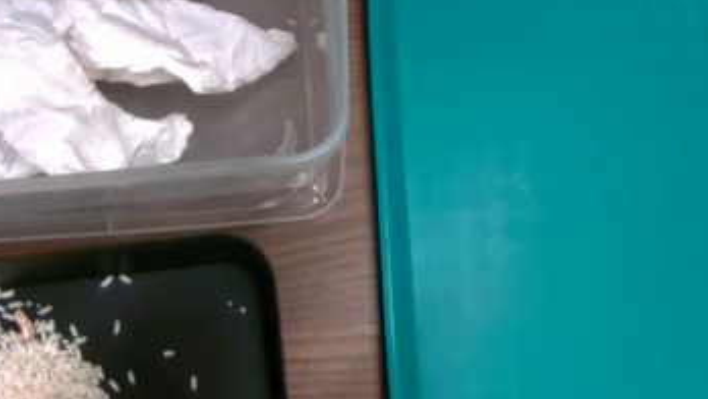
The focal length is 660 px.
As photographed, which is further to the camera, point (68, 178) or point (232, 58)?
point (232, 58)

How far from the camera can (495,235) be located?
1.125 feet

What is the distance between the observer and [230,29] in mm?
321

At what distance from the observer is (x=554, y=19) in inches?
14.55

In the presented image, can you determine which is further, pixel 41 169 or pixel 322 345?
pixel 322 345

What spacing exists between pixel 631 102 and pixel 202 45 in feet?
0.758

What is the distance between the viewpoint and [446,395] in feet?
1.068

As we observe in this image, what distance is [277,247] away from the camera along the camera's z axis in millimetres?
336

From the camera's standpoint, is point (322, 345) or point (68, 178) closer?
point (68, 178)

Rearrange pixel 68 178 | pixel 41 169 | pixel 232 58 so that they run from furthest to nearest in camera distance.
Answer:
pixel 232 58, pixel 41 169, pixel 68 178

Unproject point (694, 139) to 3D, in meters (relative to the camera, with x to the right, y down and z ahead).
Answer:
(0.190, -0.033, 0.361)

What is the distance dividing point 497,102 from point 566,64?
0.154ft

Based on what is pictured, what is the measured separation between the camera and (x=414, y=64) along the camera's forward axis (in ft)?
1.177

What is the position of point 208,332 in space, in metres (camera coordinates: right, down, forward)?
(-0.071, 0.065, 0.324)

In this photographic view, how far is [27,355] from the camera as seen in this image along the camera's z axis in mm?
315

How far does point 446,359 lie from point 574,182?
0.117 meters

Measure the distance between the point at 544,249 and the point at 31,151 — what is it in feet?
0.814

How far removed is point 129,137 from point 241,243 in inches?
2.84

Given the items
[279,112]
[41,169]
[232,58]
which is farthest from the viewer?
[279,112]

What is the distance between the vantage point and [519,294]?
1.108 ft

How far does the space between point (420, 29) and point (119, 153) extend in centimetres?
17.2

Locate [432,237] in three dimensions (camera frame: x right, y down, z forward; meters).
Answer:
(0.041, 0.020, 0.341)

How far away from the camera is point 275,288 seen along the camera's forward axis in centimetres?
32.6
